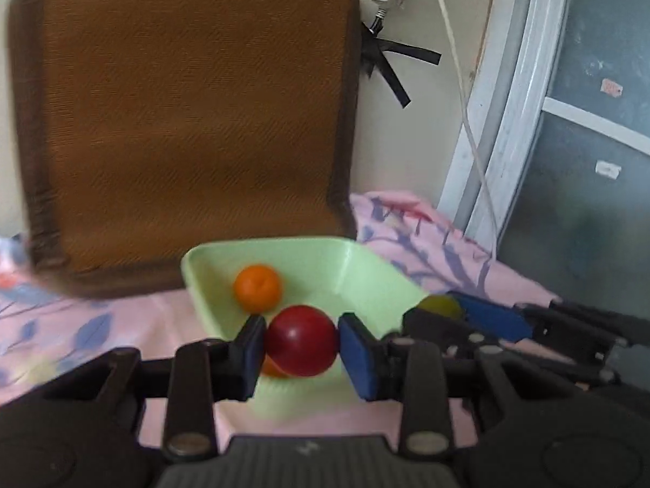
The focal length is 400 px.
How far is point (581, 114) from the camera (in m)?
0.477
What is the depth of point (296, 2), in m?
0.381
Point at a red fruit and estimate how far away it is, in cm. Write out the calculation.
Position in the image: (302, 342)
Endpoints: (277, 366), (327, 316)
Size in pixels = √((327 − 277)² + (366 − 316)²) = 71 px
Actual size ≈ 2.6 cm
Depth = focal length × actual size ÷ size in pixels = 400 × 2.6 ÷ 71 = 14.6 cm
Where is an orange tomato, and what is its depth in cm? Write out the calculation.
Position in the image: (257, 288)
Endpoints: (233, 289), (282, 289)
Size in pixels = 282 − 233 = 49 px
Actual size ≈ 4.0 cm
Depth = focal length × actual size ÷ size in pixels = 400 × 4.0 ÷ 49 = 32.7 cm
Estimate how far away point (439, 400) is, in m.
0.072
